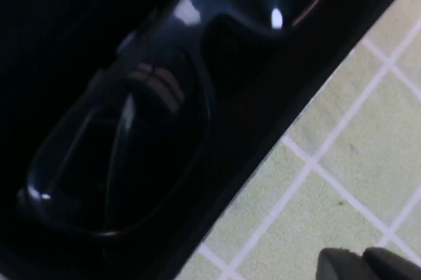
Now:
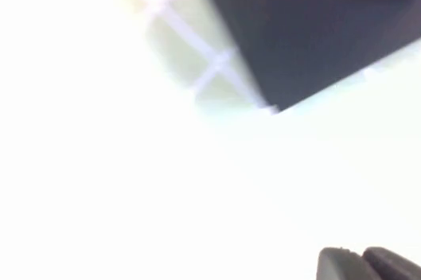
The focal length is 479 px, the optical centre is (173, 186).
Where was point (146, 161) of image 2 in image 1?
out of view
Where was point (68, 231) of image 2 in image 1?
out of view
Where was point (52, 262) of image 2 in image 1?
out of view
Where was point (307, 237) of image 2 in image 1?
out of view
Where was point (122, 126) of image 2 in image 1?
out of view
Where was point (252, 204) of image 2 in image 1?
out of view
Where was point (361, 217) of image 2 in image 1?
out of view
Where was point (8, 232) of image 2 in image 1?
out of view
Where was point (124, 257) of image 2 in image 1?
out of view
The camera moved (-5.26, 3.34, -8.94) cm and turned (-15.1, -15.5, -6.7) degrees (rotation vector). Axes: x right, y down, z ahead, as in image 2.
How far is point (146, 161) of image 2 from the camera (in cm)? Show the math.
Match in image 1: out of view, so can't triangulate
Estimated depth ≈ 26.6 cm
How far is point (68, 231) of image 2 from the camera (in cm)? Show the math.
Match in image 1: out of view, so can't triangulate
Estimated depth ≈ 28.2 cm
